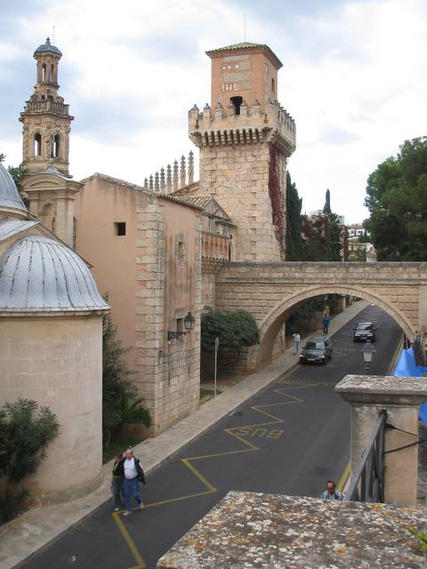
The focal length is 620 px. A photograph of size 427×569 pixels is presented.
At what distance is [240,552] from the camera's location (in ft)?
8.64

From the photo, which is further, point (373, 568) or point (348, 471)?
point (348, 471)

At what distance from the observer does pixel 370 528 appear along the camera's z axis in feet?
9.41

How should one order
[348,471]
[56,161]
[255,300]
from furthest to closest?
[56,161]
[255,300]
[348,471]

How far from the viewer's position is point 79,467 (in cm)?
1330

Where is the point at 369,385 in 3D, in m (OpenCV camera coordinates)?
(1.28, 0.83, 5.08)

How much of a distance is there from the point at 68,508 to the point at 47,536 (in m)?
1.42

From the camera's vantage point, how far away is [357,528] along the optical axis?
288 cm

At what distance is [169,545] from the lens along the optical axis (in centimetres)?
1105

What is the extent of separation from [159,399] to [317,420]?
5.80 metres

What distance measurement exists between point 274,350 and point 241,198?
852 centimetres

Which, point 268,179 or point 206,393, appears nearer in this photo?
point 206,393

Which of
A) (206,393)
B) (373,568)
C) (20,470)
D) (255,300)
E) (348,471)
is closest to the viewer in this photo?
(373,568)

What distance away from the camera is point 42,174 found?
1661cm

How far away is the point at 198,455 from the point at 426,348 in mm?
7067

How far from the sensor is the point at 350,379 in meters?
5.46

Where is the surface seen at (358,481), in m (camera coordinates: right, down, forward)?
(0.86, 1.17, 3.69)

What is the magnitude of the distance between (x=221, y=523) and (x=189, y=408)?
59.8 ft

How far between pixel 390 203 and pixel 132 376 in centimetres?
2556

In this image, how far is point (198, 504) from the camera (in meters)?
13.1

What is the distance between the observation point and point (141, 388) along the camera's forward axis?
18.0 meters

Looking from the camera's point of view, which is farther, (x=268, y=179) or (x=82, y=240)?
(x=268, y=179)

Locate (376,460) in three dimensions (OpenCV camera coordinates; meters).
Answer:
(1.23, 1.33, 4.67)
